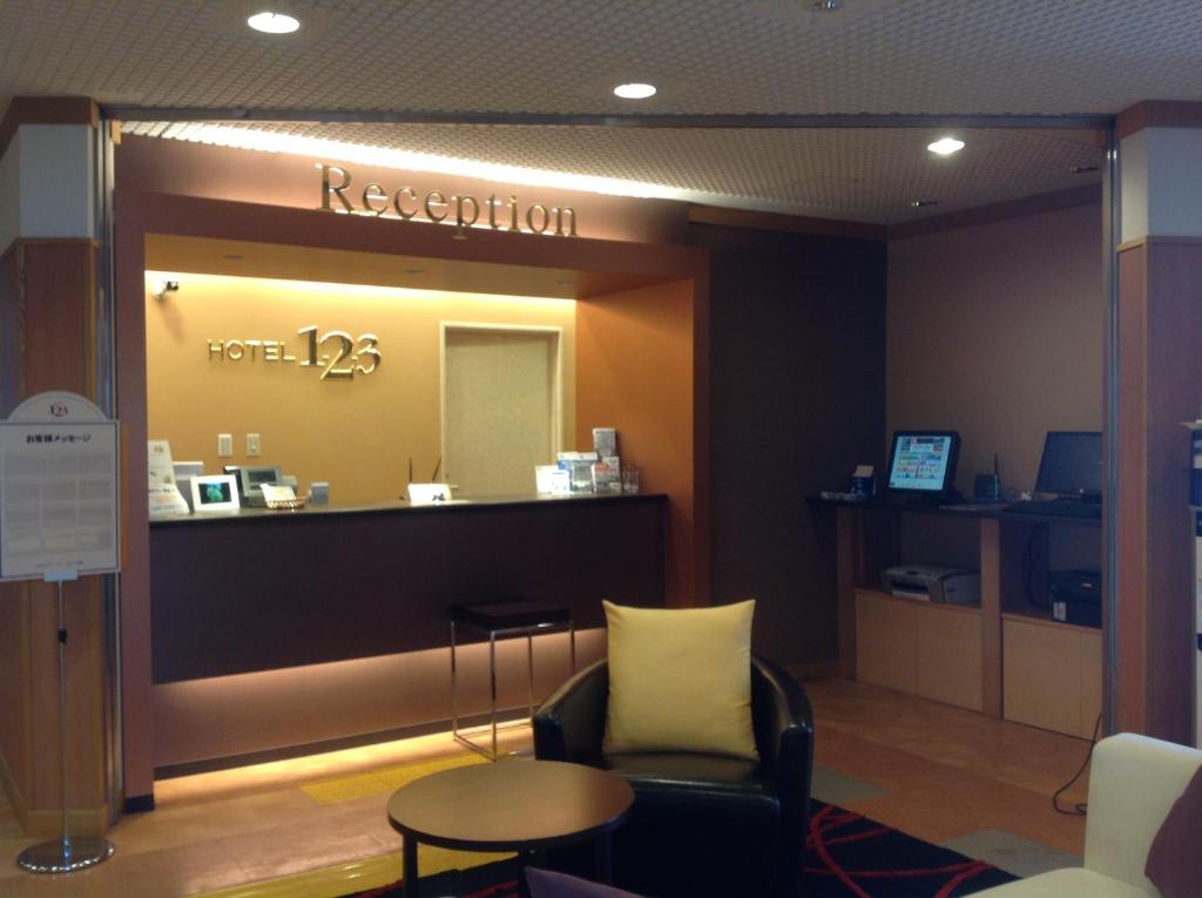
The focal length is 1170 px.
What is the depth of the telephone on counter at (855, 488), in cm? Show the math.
Edge pixels: (827, 500), (874, 465)
True span ≈ 34.1 cm
Apparent span = √((874 − 827)² + (500 − 465)²) = 59 px
Distance = focal length × true span ÷ apparent span = 1170 × 34.1 ÷ 59 = 676.2 cm
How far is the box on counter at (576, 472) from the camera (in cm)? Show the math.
Edge pixels: (576, 451), (576, 493)
True span ≈ 23.3 cm
Apparent span = 493 − 451 = 42 px
Distance = focal length × true span ÷ apparent span = 1170 × 23.3 ÷ 42 = 649.1 cm
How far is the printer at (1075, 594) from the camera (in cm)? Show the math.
Edge pixels: (1076, 568), (1076, 625)
True span ≈ 27.5 cm
Apparent span = 625 − 568 = 57 px
Distance = focal length × true span ÷ apparent span = 1170 × 27.5 ÷ 57 = 564.5 cm
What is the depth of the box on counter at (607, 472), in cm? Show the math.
Edge pixels: (607, 455), (607, 494)
True span ≈ 21.4 cm
Apparent span = 494 − 455 = 39 px
Distance = focal length × true span ÷ apparent span = 1170 × 21.4 ÷ 39 = 642.0 cm
